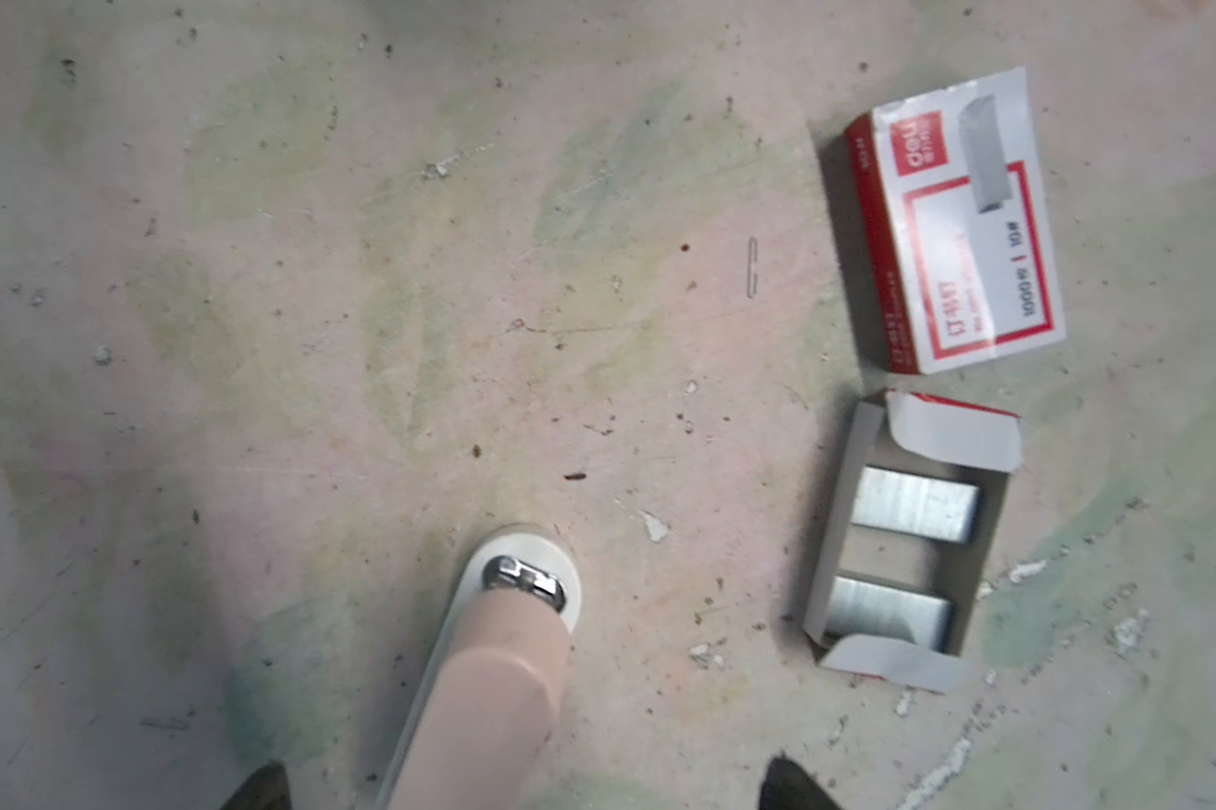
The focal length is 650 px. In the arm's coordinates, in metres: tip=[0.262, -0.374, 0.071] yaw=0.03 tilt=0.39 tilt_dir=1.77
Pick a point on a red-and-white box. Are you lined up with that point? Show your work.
Red-and-white box: at (947, 167)
Spot straight below the gripper: (525, 703)
Offset right in the picture: about 0.085 m
Offset up in the picture: about 0.093 m
Picture right, in the arm's axes = (cos(yaw), sin(yaw)) = (cos(0.03), sin(0.03)) = (1.000, 0.030)
Picture up, in the arm's axes = (-sin(yaw), cos(yaw)) = (-0.030, 1.000)
Move = offset right * picture right + offset up * picture up = 0.085 * (1.000, 0.030) + 0.093 * (-0.030, 1.000) = (0.082, 0.096) m
Goal = tip + move = (0.262, -0.374) + (0.082, 0.096) = (0.344, -0.278) m
Length of the move = sqrt(0.082^2 + 0.096^2) = 0.126 m
Lined up (within 0.02 m)? 0.126 >= 0.02, so no
